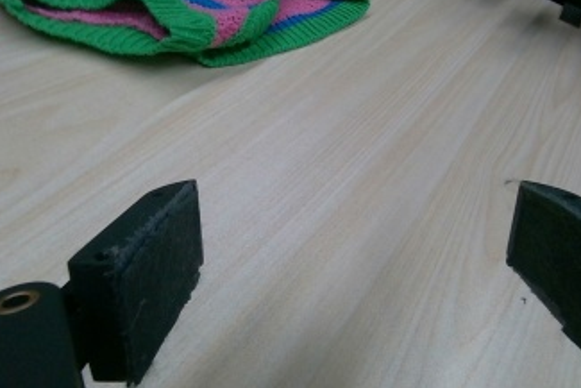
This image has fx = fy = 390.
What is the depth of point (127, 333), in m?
0.06
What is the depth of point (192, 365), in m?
0.12
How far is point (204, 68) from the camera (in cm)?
20.6
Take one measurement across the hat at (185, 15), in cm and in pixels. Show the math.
Real size ≈ 20.4 cm
Edge pixels: (11, 15), (363, 15)
Size in the image = 363 − 11 = 352 px
